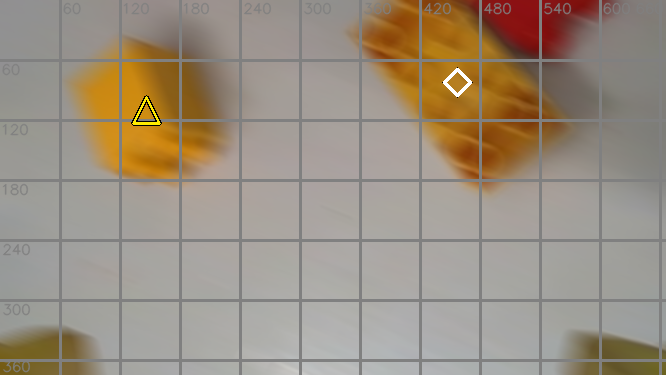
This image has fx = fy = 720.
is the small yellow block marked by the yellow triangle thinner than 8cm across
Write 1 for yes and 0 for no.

1

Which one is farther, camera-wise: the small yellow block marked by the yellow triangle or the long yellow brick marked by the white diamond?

the small yellow block

